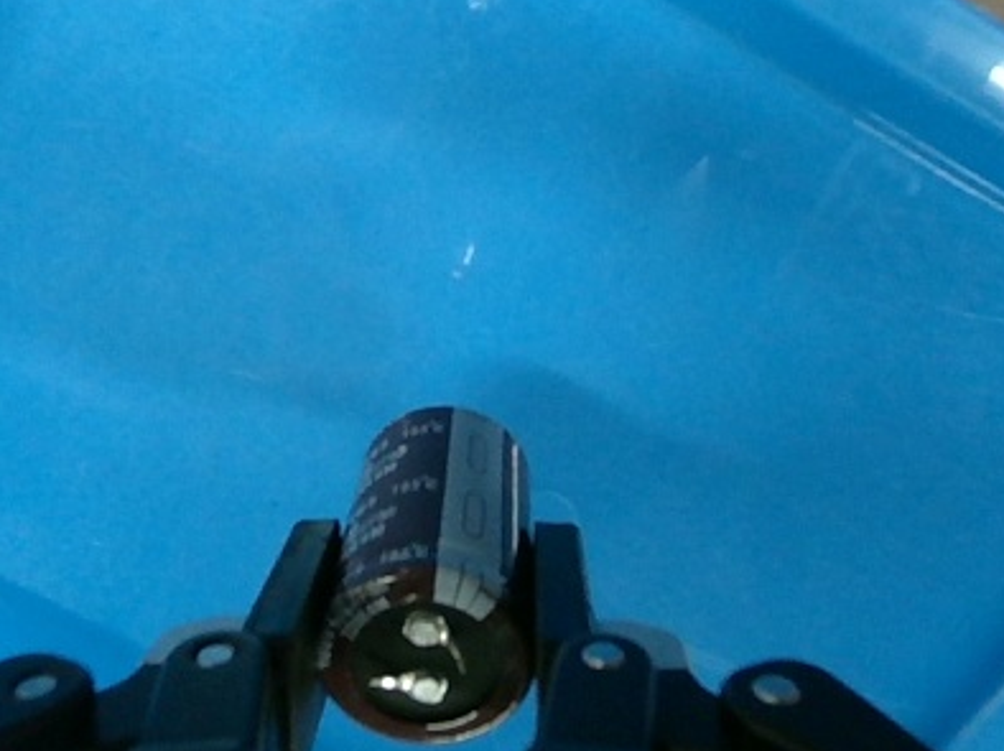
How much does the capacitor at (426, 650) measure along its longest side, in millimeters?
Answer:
close to 51 mm
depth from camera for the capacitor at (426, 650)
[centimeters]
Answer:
13.1 cm or so.
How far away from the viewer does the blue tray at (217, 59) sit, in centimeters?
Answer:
I'd say 19.4 cm.
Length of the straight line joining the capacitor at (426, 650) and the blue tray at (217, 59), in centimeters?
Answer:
It's about 11.9 cm.
